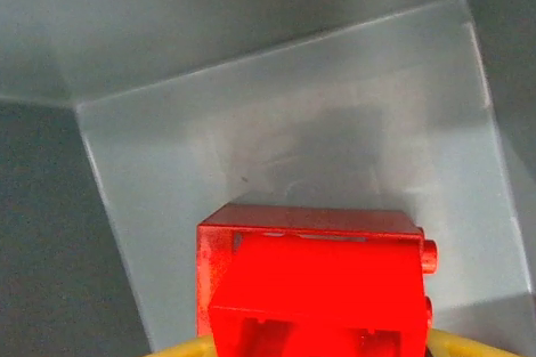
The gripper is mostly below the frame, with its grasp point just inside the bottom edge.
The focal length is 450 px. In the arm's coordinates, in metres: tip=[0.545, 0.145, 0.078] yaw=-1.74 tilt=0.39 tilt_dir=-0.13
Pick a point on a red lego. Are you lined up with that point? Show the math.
Red lego: at (314, 308)
Where the gripper would land: (324, 353)
Offset right in the picture ≈ -0.002 m
Offset up in the picture ≈ 0.017 m
Picture right, in the arm's axes = (cos(yaw), sin(yaw)) = (cos(-1.74), sin(-1.74)) = (-0.168, -0.986)
Picture up, in the arm's axes = (-sin(yaw), cos(yaw)) = (0.986, -0.168)
Move = offset right · picture right + offset up · picture up = -0.002 · (-0.168, -0.986) + 0.017 · (0.986, -0.168) = (0.017, -0.001) m
Target = tip + move = (0.545, 0.145) + (0.017, -0.001) = (0.562, 0.144) m
Length of the move = √(0.017² + (-0.001)²) = 0.017 m
Lined up (within 0.02 m)? 0.017 < 0.02, so yes
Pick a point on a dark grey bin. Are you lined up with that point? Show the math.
Dark grey bin: at (300, 171)
Where the gripper would land: (324, 353)
Offset right in the picture ≈ -0.008 m
Offset up in the picture ≈ 0.036 m
Picture right, in the arm's axes = (cos(yaw), sin(yaw)) = (cos(-1.74), sin(-1.74)) = (-0.168, -0.986)
Picture up, in the arm's axes = (-sin(yaw), cos(yaw)) = (0.986, -0.168)
Move = offset right · picture right + offset up · picture up = -0.008 · (-0.168, -0.986) + 0.036 · (0.986, -0.168) = (0.037, 0.002) m
Target = tip + move = (0.545, 0.145) + (0.037, 0.002) = (0.582, 0.147) m
Length of the move = √(0.037² + 0.002²) = 0.037 m
Lined up (within 0.02 m)? 0.037 ≥ 0.02, so no
